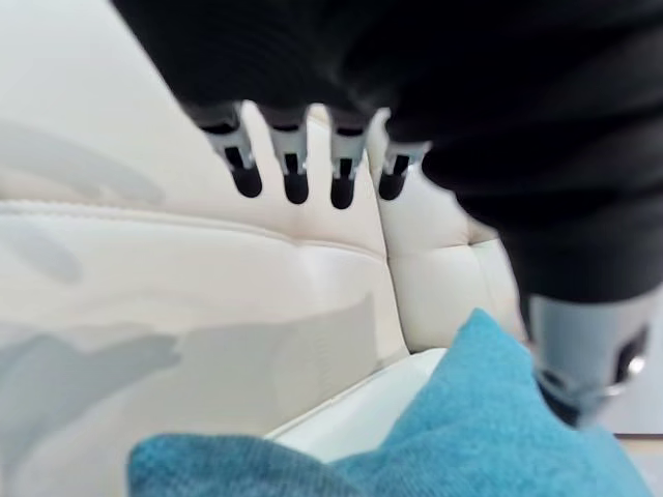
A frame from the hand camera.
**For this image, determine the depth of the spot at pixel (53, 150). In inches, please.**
Estimated at 6.2in.

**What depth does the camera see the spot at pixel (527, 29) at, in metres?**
Its depth is about 0.042m.

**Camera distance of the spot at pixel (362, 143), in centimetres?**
13.5cm, roughly.

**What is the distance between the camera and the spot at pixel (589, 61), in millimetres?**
41mm.

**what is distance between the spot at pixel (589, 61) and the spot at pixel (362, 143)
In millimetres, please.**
Looks like 100mm.

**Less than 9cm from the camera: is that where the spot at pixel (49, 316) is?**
No

